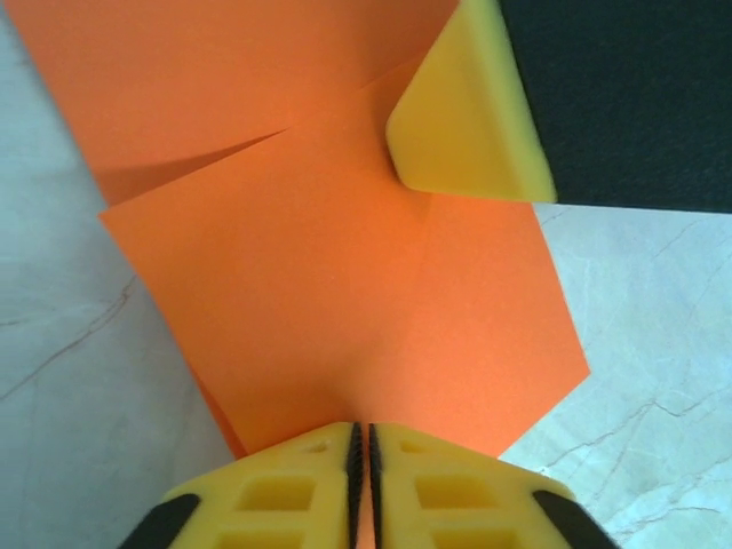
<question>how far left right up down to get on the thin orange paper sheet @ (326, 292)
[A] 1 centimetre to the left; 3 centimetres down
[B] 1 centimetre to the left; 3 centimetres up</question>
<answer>[B]</answer>
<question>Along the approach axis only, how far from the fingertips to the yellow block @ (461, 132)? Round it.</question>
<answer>1 centimetre</answer>
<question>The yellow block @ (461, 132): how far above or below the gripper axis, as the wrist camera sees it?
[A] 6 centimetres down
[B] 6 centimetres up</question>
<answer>[B]</answer>
